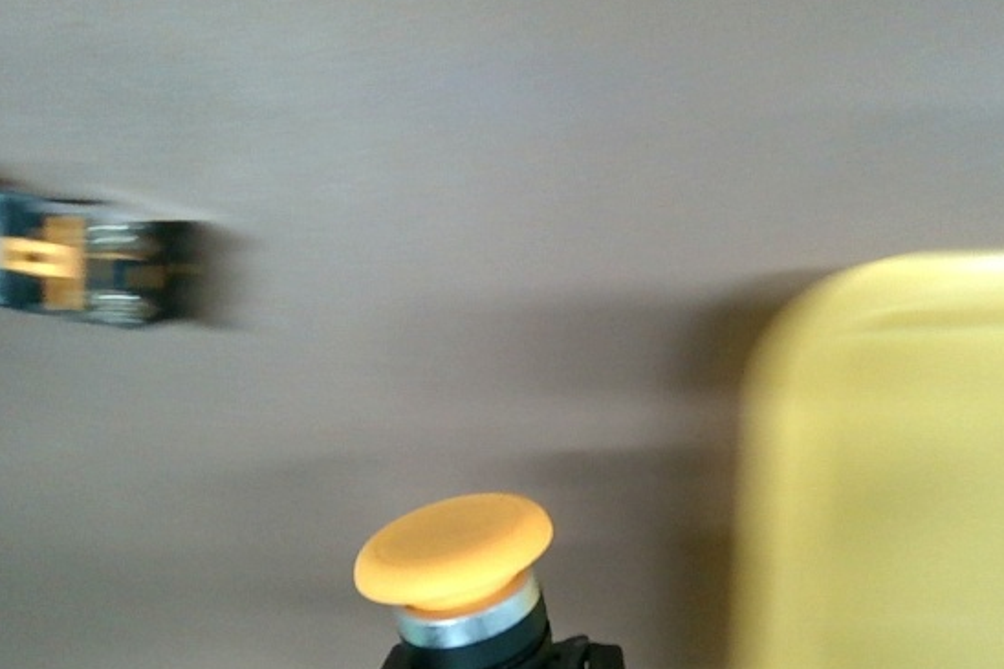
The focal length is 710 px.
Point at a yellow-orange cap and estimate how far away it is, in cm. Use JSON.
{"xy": [446, 556], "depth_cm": 13.8}
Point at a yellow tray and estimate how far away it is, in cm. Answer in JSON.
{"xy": [938, 587], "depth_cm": 23.9}
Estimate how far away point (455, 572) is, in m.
0.135
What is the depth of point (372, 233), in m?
0.207
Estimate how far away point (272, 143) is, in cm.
20.0
